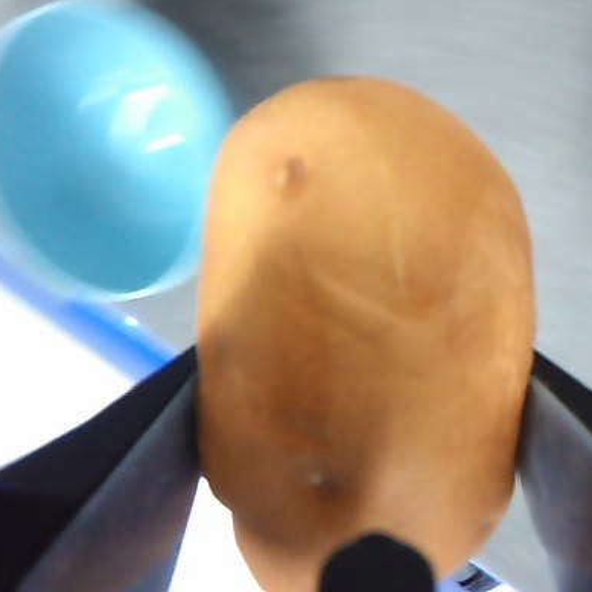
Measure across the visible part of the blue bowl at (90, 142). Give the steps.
Real size ≈ 12.3 cm
Edge pixels: (53, 288), (122, 1)
Size in the image = √((122 − 53)² + (288 − 1)²) = 295 px
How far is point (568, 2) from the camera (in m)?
0.260
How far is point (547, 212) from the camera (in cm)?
27.8
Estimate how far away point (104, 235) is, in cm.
31.6
